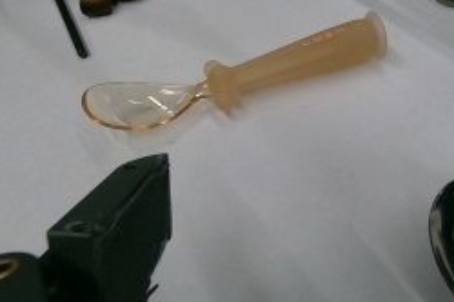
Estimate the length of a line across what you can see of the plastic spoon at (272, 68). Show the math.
Real size ≈ 13.3 cm
Edges: (89, 117), (385, 38)
Size in pixels = sqrt((385 - 89)^2 + (117 - 38)^2) = 306 px
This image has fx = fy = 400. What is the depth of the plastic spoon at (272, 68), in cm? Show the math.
Distance from the camera = focal length * real size / size in pixels = 400 * 13.3 / 306 = 17.4 cm
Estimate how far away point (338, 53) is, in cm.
17.1
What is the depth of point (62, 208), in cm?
14.6
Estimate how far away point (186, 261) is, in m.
0.130
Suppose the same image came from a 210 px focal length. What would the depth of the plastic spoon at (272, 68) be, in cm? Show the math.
Distance from the camera = focal length * real size / size in pixels = 210 * 13.3 / 306 = 9.1 cm
